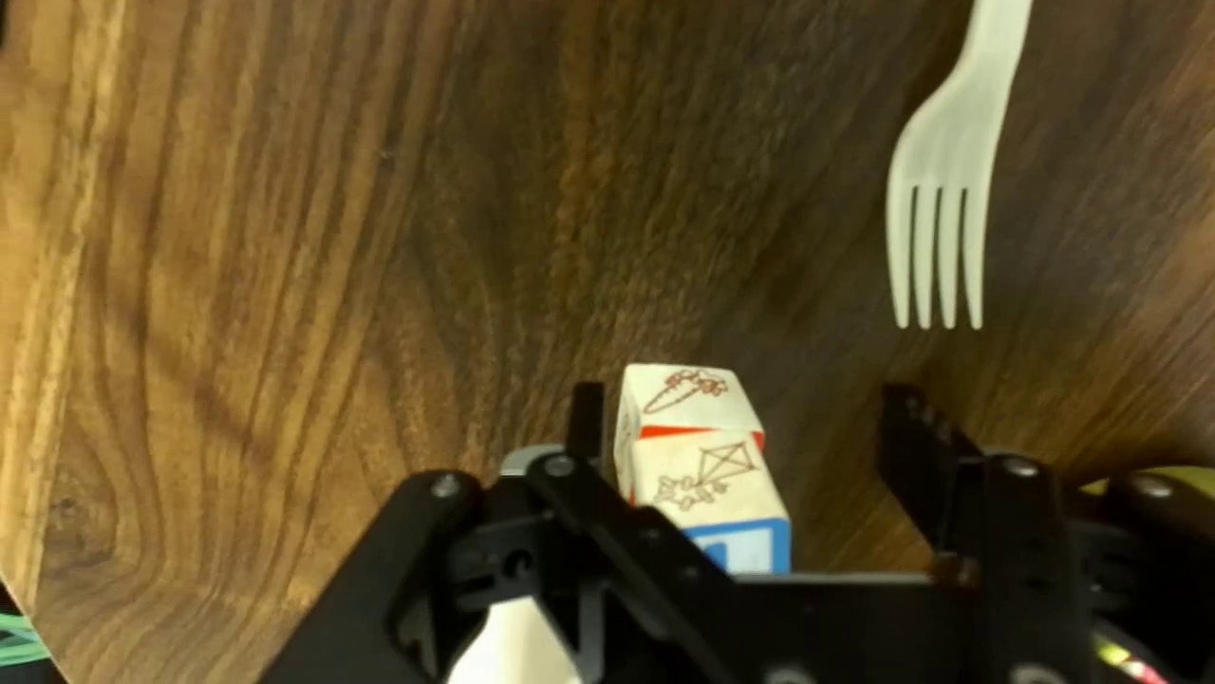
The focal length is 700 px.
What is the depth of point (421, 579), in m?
0.09
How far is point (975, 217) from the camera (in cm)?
17.1
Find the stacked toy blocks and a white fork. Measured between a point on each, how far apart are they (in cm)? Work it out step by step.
Stacked toy blocks: at (707, 465), depth ≈ 15.1 cm
White fork: at (949, 180), depth ≈ 16.7 cm
Offset in the image plane ≈ 8.9 cm
Depth offset = 16.7 - 15.1 = 1.6 cm
Total distance = √(offset in the image plane² + depth offset²) = √(8.9² + 1.6²) = 9.0 cm
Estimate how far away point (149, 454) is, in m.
0.18
